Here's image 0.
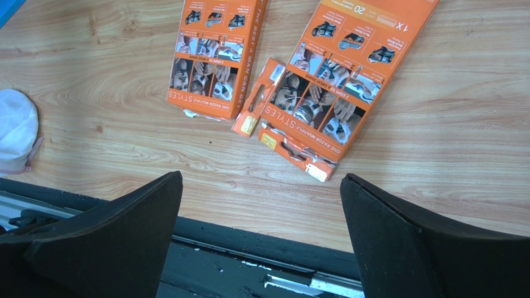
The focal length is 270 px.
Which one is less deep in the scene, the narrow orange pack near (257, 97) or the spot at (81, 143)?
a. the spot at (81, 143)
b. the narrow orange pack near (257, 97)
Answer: b
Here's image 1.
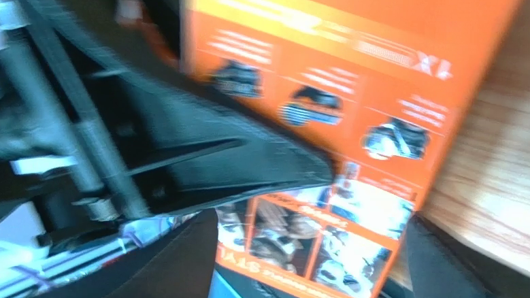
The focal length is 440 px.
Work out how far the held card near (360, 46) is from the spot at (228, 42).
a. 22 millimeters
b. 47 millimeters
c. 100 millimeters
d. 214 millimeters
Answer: b
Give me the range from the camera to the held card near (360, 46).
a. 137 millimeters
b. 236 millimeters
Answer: a
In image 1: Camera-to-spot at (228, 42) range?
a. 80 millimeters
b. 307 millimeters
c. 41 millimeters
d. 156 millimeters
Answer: d
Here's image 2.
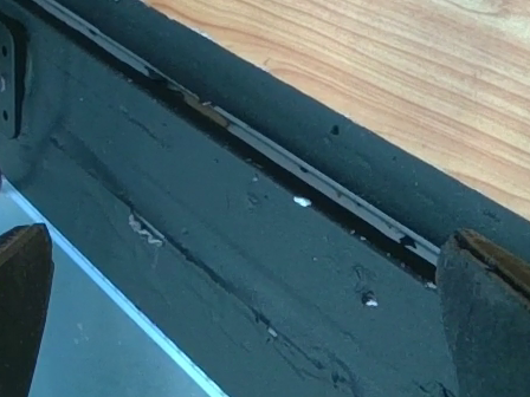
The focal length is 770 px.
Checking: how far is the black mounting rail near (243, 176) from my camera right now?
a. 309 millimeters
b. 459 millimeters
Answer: a
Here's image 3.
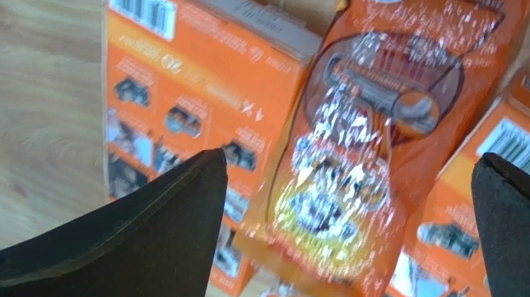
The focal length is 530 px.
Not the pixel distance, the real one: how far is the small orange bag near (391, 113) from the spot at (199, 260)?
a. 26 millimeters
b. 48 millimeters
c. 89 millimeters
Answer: c
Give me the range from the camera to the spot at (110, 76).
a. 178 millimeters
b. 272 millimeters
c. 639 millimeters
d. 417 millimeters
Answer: b
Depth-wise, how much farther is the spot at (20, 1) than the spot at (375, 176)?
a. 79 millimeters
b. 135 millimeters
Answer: b
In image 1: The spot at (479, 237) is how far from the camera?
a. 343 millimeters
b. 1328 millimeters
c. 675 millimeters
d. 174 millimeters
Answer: d
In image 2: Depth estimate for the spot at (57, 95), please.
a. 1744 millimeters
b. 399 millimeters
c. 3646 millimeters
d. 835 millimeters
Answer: b
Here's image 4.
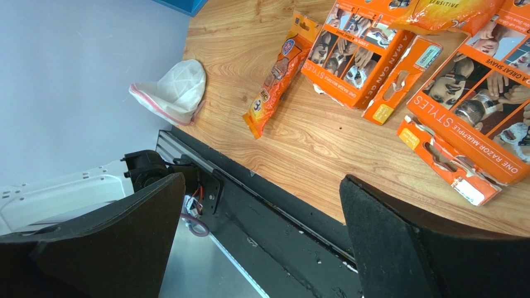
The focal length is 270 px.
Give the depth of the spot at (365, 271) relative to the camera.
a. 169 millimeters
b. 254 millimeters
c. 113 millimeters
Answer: c
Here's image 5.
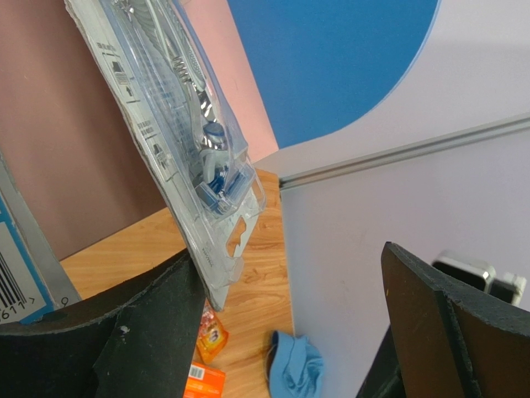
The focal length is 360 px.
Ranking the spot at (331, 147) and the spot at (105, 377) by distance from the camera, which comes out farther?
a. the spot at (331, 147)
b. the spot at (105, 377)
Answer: a
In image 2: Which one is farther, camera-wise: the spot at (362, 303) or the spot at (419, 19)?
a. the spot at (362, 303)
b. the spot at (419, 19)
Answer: a
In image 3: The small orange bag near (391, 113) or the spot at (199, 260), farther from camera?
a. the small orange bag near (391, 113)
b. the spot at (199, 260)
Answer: a
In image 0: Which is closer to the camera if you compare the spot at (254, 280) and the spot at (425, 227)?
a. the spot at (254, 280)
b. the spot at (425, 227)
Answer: b
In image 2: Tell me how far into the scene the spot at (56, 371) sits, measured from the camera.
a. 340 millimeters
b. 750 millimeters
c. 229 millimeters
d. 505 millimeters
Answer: d
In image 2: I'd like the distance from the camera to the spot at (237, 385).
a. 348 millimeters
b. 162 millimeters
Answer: a
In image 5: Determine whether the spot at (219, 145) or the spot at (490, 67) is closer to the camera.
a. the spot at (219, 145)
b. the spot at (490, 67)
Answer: a
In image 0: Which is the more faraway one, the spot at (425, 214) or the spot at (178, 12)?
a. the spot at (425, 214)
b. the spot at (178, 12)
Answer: b
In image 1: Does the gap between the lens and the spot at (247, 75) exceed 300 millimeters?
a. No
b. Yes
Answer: a
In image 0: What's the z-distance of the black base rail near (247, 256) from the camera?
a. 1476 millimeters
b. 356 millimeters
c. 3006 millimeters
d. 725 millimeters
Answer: b
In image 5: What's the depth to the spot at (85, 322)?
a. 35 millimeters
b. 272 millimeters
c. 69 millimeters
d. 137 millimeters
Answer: c
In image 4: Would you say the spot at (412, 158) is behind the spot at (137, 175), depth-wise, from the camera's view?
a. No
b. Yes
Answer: a
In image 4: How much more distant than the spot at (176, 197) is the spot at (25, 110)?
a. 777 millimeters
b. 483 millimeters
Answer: b
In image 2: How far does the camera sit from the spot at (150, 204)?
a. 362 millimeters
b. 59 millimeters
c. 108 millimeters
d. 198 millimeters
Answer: a
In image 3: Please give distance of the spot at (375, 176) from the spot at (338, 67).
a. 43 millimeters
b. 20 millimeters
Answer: a
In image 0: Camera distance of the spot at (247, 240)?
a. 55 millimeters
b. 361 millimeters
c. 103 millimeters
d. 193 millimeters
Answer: b
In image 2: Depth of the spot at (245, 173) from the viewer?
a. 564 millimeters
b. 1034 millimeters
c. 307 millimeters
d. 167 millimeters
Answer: c
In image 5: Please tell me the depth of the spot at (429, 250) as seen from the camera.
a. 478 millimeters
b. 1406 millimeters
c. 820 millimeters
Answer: c
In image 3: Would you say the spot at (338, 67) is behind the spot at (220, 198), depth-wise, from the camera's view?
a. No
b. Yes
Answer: b
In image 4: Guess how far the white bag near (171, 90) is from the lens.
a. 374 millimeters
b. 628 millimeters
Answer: b
